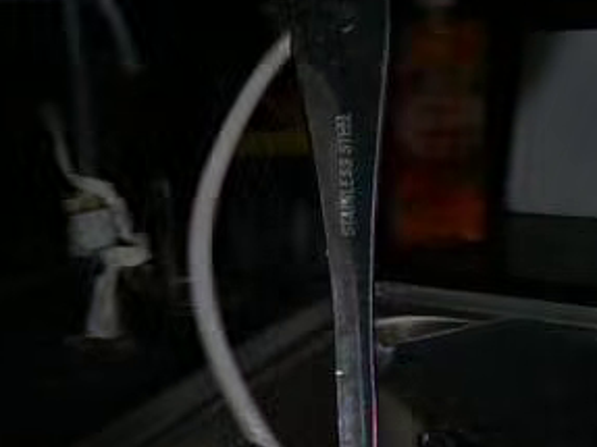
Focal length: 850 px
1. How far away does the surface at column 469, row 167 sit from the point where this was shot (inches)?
28.9
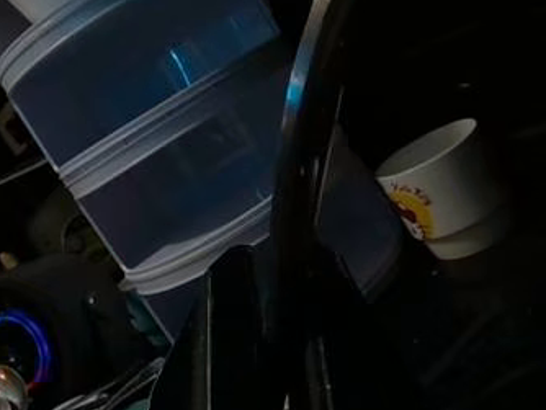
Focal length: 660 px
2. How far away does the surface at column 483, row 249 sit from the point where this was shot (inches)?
20.5
